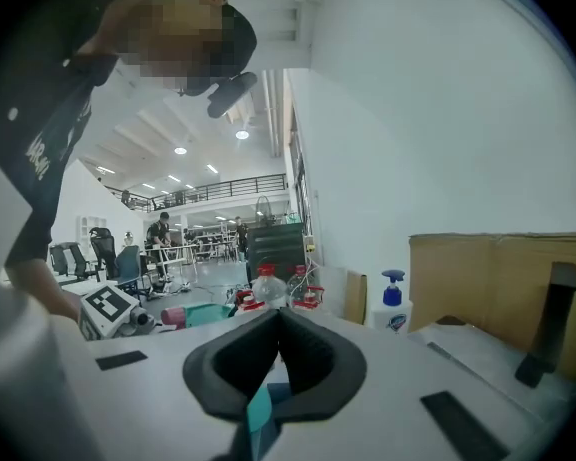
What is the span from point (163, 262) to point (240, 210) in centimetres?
437.1

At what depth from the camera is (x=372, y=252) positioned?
0.74 m

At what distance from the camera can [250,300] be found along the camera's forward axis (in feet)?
2.56

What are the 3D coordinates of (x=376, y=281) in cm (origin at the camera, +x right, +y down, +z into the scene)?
(46.3, 26.4, 71.1)

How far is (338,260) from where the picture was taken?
4.260 ft

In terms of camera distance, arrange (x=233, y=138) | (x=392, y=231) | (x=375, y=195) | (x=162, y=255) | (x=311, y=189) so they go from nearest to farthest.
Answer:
(x=392, y=231)
(x=375, y=195)
(x=311, y=189)
(x=162, y=255)
(x=233, y=138)

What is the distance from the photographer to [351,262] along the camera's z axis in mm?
1017

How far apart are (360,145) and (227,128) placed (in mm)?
5959

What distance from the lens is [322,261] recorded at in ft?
6.09

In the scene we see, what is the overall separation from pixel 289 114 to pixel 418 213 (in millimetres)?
5090

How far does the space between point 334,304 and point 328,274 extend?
0.23 m

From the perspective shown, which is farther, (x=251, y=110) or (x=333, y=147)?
(x=251, y=110)

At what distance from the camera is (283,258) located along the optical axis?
1.25 m

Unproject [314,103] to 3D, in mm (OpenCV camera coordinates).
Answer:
(277, -1272, 1259)

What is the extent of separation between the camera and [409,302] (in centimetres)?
20.6

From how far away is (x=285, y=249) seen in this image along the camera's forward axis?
4.143 feet

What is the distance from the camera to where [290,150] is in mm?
5855

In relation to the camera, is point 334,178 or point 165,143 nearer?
point 334,178

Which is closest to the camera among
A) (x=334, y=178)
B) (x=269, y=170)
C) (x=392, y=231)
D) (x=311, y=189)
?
(x=392, y=231)

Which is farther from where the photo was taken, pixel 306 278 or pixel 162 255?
pixel 162 255

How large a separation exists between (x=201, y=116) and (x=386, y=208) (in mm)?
6145

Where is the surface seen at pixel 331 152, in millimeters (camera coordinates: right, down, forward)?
(353, -627, 1128)

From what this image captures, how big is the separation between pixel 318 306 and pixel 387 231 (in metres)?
0.50
